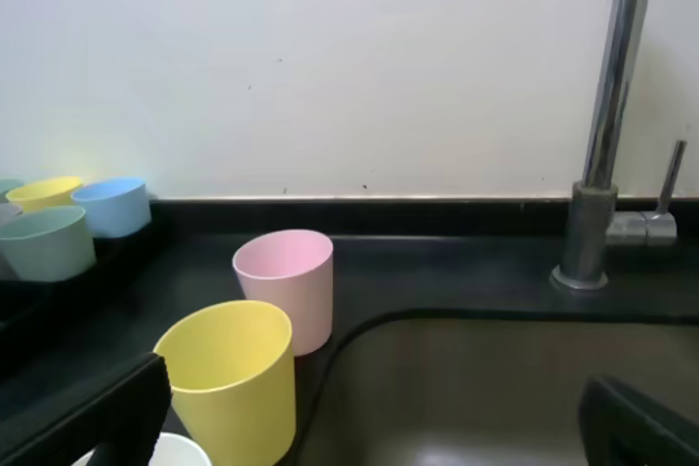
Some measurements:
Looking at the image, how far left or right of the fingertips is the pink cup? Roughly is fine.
Something like 7 cm to the left.

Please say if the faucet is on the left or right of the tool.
The answer is right.

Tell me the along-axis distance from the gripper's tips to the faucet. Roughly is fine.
The faucet is 27 cm ahead.

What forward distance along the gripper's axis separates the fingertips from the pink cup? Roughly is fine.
17 cm ahead.

